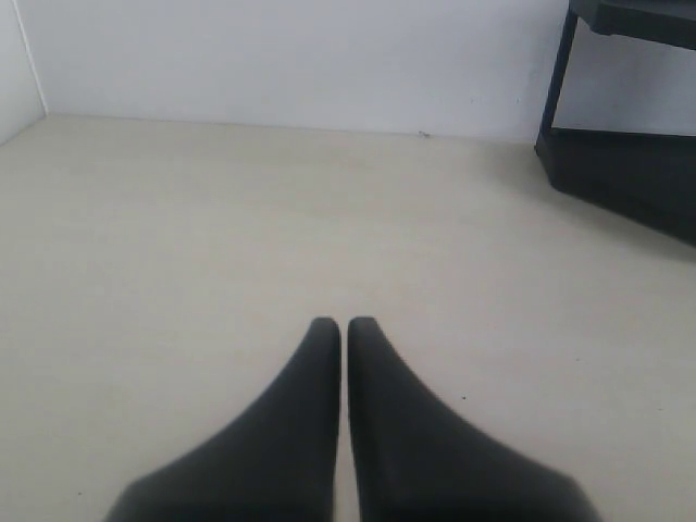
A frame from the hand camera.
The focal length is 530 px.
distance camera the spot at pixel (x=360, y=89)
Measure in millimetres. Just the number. 671
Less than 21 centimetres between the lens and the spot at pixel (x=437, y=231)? nope
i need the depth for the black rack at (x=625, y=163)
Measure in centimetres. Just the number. 58.2
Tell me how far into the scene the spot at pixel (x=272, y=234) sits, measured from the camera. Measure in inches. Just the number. 19.3
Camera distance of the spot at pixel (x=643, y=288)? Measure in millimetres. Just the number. 427
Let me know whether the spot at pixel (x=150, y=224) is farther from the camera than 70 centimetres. nope
